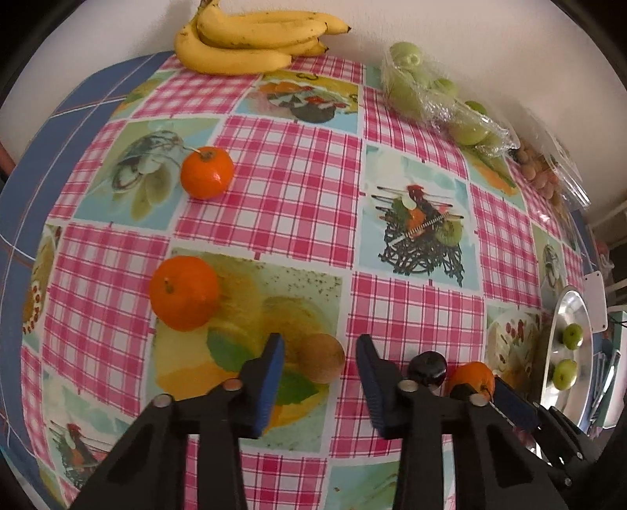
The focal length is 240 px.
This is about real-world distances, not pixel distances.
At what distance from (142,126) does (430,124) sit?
0.296 m

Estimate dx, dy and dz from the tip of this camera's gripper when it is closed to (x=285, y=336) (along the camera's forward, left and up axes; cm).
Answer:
(0.3, 1.8, 0.1)

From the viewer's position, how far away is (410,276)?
159mm

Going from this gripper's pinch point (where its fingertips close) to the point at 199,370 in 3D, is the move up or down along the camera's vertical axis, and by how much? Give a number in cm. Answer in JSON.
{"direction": "down", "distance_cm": 2.0}

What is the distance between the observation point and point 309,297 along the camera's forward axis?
14.3 centimetres

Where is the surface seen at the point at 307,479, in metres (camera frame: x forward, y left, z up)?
(0.110, 0.006, -0.126)

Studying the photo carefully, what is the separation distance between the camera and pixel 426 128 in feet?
0.699

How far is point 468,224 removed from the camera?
18.5 cm

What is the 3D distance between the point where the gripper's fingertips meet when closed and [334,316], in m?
0.019

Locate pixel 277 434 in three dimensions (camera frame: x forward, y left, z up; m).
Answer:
(0.117, 0.023, -0.092)

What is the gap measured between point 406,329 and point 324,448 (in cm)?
9.2

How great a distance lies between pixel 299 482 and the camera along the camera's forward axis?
0.109 m

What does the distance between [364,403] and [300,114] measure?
0.233 meters

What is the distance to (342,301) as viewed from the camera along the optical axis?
0.145m

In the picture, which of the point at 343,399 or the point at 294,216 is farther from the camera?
the point at 294,216

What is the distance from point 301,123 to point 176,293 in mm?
168

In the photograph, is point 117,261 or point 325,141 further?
point 325,141

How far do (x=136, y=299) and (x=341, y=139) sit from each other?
19.7cm

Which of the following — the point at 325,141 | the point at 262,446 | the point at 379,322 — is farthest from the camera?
the point at 325,141

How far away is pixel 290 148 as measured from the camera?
169mm

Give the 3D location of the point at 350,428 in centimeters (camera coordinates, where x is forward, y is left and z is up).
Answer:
(12.5, -2.0, -9.3)

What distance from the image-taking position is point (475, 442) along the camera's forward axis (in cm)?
4.7

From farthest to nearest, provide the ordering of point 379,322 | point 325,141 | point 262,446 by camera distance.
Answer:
point 325,141 > point 379,322 > point 262,446

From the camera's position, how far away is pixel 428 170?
0.191 m

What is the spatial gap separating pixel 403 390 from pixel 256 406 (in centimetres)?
5.1

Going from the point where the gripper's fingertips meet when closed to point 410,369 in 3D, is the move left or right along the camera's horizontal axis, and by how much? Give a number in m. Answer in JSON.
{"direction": "right", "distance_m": 0.056}

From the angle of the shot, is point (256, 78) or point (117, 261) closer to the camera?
point (117, 261)
